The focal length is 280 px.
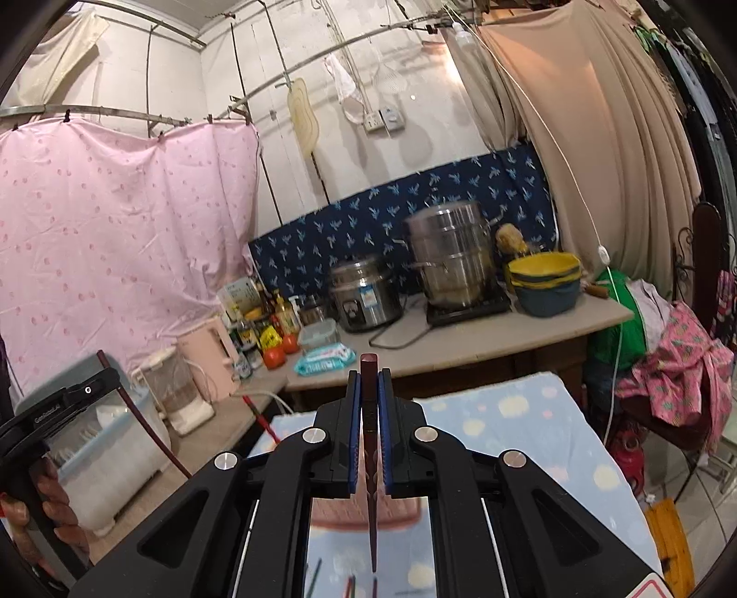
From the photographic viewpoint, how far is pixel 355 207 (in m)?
1.19

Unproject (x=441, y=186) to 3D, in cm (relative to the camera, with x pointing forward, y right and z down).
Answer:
(108.7, 29.5, -50.9)

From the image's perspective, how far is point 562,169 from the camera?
2.683 feet

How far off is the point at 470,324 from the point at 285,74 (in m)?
1.35

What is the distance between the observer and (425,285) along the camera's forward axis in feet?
3.08

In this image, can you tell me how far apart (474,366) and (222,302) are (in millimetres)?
1089

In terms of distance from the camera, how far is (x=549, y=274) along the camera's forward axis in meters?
0.65

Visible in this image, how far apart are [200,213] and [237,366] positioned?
69.9cm

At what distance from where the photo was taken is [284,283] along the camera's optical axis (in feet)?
4.67

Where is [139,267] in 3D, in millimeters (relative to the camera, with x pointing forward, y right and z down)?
(731, -786, -142)

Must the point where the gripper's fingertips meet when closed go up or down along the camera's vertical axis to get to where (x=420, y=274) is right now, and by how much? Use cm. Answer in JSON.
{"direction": "up", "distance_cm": 15.3}

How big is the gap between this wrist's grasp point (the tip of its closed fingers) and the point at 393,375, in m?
0.63

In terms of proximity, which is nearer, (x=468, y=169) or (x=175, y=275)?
(x=175, y=275)

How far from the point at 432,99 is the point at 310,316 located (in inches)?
46.46

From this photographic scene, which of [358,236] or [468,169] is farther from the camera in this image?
[358,236]

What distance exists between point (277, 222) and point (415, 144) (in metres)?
0.80

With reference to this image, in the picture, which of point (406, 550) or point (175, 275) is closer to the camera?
point (406, 550)

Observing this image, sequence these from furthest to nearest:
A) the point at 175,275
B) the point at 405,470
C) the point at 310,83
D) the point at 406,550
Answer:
the point at 310,83 → the point at 175,275 → the point at 406,550 → the point at 405,470

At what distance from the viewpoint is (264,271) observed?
1416 mm

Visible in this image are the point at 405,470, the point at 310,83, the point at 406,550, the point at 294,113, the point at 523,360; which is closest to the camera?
the point at 405,470

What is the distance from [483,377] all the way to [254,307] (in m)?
1.07

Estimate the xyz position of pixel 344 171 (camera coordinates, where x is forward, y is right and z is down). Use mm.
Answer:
(1258, -126, -661)

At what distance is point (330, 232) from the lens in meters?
1.26

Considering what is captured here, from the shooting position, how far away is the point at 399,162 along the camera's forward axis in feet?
3.92

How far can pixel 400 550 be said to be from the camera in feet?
0.91

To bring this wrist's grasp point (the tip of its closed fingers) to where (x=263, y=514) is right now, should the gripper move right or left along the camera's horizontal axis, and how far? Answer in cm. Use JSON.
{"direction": "left", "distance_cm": 2.2}

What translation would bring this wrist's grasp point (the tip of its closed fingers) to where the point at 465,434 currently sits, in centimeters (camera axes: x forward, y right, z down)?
(33.5, 17.2, 19.2)
